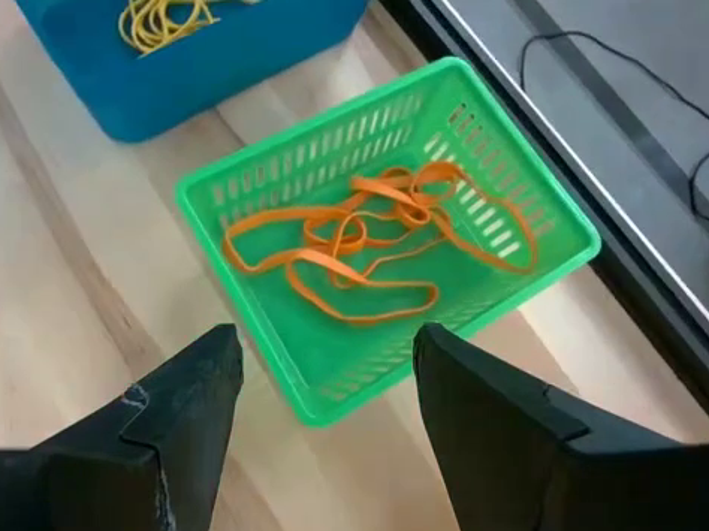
**what's the side-to-side gap from the fingers to the green basket near column 389, row 225
[A] right by 4.2 cm
[B] left by 4.2 cm**
A

**How far ahead along the tool axis is the green basket near column 389, row 225 from the TCP?
[A] 8.4 cm
[B] 2.7 cm
[C] 4.7 cm
[D] 15.0 cm**
D

**how far is the blue basket near column 217, row 60 off the gripper centerline, left or right?
[A] right by 4.6 cm
[B] left by 4.6 cm**
B

